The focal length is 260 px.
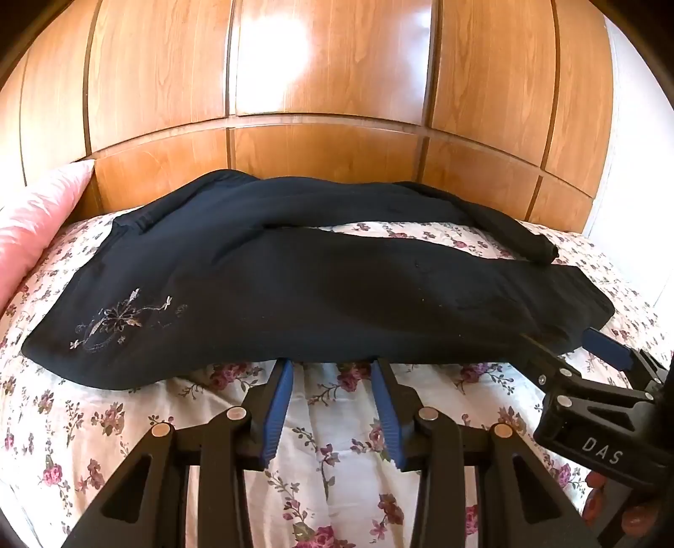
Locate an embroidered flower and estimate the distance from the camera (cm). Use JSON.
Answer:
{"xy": [113, 320], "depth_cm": 15.7}

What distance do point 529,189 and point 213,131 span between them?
0.77 m

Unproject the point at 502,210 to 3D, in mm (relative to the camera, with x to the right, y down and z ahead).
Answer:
(445, -212, 546)

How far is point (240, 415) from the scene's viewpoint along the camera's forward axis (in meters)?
0.07

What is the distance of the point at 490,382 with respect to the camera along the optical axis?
5.97 inches

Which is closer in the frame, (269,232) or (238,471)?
(238,471)

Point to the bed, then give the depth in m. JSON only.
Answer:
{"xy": [337, 442], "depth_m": 0.123}

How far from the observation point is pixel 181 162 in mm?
419

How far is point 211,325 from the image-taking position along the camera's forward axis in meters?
0.15

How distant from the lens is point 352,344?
12.9 cm

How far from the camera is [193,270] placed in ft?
0.70

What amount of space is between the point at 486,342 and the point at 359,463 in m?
0.10

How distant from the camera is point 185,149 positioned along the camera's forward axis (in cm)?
40.4

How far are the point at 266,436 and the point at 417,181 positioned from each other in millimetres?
551

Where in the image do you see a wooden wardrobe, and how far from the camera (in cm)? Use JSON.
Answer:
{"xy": [329, 76], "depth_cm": 34.8}

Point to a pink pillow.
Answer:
(38, 219)

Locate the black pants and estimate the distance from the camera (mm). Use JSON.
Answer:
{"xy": [294, 287], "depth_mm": 206}

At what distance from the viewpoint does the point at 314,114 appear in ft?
1.31

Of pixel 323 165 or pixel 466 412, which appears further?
pixel 323 165

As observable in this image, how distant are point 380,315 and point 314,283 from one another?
0.06m

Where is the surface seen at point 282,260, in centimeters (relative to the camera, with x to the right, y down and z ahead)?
(-4.7, -3.0, 24.0)

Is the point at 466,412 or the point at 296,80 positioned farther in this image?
the point at 296,80
